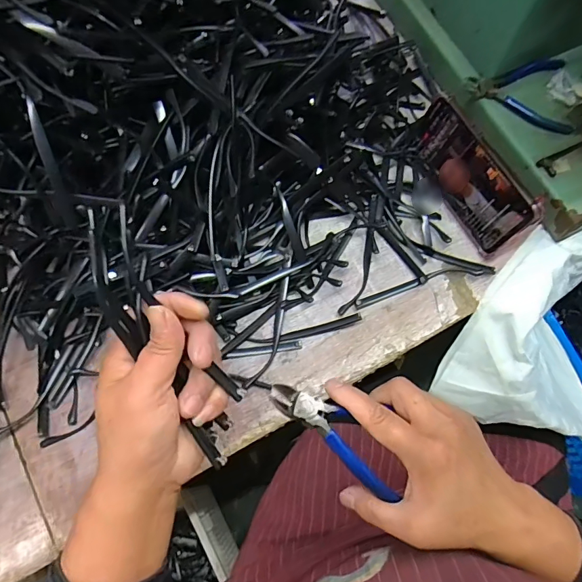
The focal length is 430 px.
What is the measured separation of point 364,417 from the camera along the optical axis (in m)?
0.270

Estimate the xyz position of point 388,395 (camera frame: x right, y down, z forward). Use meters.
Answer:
(0.068, 0.073, 0.291)

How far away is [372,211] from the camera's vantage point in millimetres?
464

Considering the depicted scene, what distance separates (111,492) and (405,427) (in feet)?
0.569

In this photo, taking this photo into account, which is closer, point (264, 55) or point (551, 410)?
point (264, 55)

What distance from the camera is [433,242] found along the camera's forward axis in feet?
1.498

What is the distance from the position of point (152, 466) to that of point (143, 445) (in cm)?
1.6

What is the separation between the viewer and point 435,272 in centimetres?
45.1

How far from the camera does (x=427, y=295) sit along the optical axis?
1.451 feet

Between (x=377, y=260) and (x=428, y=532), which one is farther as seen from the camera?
(x=377, y=260)

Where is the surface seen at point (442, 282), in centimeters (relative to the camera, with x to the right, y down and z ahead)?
(16.2, -0.8, 44.8)

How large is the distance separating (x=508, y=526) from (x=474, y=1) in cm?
51.1

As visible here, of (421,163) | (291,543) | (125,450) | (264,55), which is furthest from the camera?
(421,163)

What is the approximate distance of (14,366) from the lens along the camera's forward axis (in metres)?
0.428

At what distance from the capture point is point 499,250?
439 millimetres

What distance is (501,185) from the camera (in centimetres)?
40.9

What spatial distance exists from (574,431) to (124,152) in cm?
59.7

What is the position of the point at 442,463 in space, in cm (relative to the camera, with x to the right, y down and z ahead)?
(9.2, 10.5, 24.9)

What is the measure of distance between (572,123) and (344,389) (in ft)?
1.368

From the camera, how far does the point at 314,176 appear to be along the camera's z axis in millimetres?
422

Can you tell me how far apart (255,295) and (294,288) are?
40 millimetres

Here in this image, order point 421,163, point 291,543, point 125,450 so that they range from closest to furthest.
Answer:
point 125,450 → point 291,543 → point 421,163

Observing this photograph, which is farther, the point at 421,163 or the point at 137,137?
the point at 421,163
